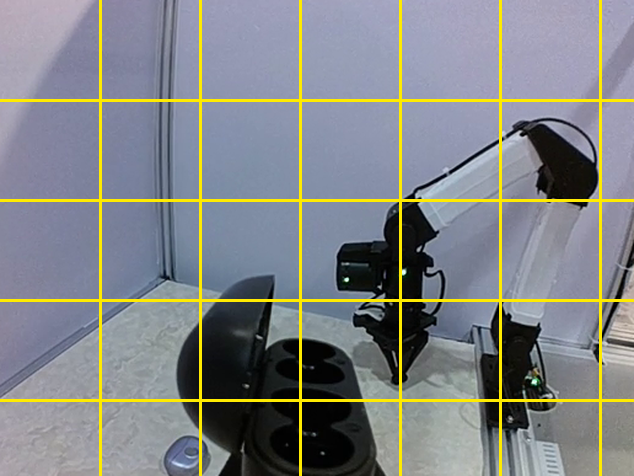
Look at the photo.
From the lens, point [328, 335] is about 78.5 centimeters away.
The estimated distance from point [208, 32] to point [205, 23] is 2.2 centimeters.
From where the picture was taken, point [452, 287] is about 84.2 centimeters away.
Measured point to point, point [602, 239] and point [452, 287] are 33.7 centimeters apart.
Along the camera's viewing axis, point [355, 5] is 72.3 centimeters out.
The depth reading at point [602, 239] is 71.3 centimeters.
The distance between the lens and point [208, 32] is 81.7 centimeters.
